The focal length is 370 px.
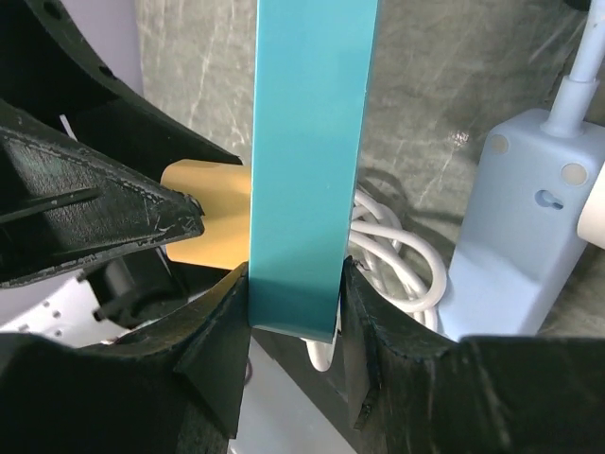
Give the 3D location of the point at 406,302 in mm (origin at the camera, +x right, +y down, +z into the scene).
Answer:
(54, 43, 209)

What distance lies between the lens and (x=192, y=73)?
1.350 ft

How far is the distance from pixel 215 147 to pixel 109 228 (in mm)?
57

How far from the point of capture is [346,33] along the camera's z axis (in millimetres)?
97

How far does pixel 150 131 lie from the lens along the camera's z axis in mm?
163

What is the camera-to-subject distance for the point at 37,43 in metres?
0.15

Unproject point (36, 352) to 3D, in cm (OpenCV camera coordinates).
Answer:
(-2.7, 1.3, 3.7)

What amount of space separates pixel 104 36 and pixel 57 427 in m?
0.60

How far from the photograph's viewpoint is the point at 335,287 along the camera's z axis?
0.12m

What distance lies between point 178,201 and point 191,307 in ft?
0.14

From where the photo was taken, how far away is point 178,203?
12.4 centimetres

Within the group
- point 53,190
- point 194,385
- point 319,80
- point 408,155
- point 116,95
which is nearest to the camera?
point 194,385

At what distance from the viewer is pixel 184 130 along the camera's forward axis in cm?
16.2

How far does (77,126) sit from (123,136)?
0.91 inches

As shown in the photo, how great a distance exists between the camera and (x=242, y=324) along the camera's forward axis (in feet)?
0.39

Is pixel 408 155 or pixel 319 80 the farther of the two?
pixel 408 155

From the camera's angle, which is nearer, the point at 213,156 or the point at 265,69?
the point at 265,69

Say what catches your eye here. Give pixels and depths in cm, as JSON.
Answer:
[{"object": "teal socket strip", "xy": [307, 142], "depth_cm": 10.8}]
